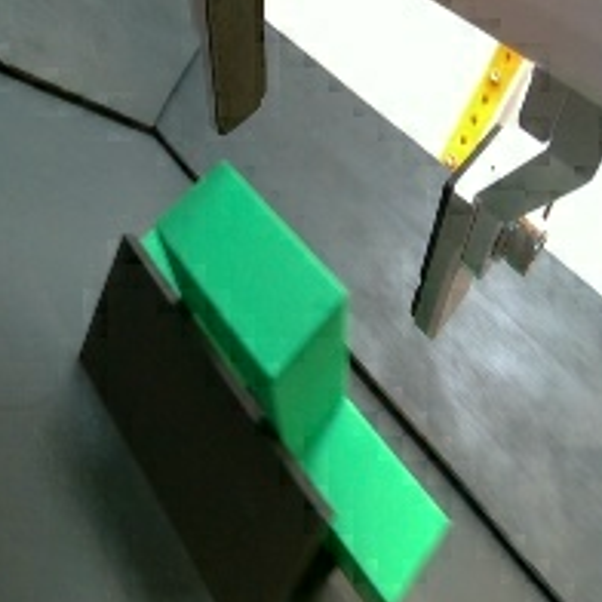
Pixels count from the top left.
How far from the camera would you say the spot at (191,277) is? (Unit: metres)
about 0.150 m
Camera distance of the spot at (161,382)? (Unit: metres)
about 0.183 m
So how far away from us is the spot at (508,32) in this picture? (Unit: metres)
about 0.064 m
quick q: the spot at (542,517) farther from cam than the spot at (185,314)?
yes
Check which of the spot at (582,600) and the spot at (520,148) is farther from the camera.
the spot at (582,600)
